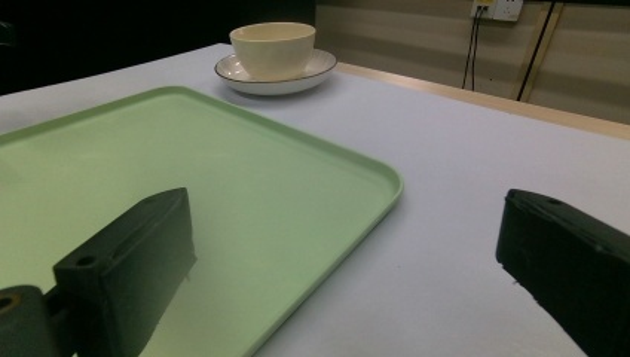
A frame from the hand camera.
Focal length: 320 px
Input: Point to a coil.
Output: not visible
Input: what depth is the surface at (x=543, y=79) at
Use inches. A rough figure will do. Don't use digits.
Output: fifty-three inches
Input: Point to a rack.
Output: not in frame
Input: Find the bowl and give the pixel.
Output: (x=272, y=46)
